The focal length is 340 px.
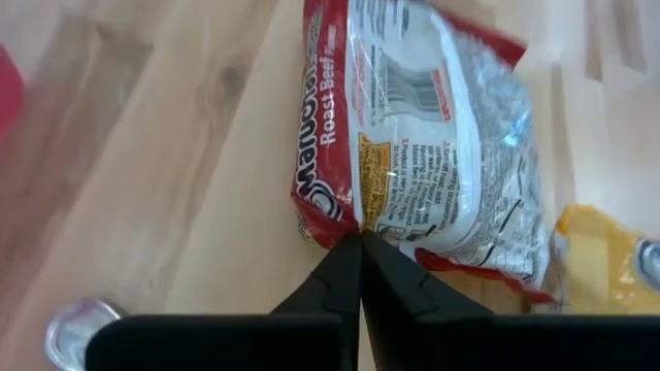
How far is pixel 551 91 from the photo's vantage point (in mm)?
219

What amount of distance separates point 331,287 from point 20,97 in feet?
0.50

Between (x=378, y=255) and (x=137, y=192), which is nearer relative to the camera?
(x=378, y=255)

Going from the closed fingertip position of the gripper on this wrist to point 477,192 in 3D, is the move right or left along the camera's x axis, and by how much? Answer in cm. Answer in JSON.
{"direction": "right", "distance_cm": 4.2}

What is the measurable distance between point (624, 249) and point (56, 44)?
0.25 m

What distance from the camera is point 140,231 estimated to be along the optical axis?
130 millimetres

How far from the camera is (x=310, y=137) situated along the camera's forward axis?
0.352ft

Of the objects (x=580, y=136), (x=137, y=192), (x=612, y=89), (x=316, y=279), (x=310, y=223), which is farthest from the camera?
(x=612, y=89)

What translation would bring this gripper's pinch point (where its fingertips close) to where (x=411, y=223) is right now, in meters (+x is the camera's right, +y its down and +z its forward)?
(0.016, -0.008, 0.002)

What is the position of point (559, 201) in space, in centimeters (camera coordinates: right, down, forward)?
(13.1, 0.7, 19.1)

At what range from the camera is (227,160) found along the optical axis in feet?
0.48

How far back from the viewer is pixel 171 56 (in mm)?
156

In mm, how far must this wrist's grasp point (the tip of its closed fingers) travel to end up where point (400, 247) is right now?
15

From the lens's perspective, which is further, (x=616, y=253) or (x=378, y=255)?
(x=616, y=253)

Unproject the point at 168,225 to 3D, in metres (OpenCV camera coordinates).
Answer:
(-0.065, 0.015, 0.133)

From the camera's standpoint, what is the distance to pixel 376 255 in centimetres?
8.6

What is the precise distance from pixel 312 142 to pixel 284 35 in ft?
0.32

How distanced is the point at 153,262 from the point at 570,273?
0.17 meters

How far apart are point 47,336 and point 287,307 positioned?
102 mm

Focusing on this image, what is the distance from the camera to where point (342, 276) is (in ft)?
0.24

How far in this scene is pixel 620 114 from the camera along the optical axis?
23.0cm

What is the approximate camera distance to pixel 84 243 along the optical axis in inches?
4.85

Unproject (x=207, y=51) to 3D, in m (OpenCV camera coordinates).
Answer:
(-0.061, -0.067, 0.162)

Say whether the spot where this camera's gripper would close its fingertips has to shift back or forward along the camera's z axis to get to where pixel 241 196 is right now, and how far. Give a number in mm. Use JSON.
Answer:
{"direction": "forward", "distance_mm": 35}

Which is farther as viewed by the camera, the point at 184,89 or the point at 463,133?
the point at 184,89

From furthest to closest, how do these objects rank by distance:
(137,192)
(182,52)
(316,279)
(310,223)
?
(182,52)
(137,192)
(310,223)
(316,279)

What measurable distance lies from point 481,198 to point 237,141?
0.10 metres
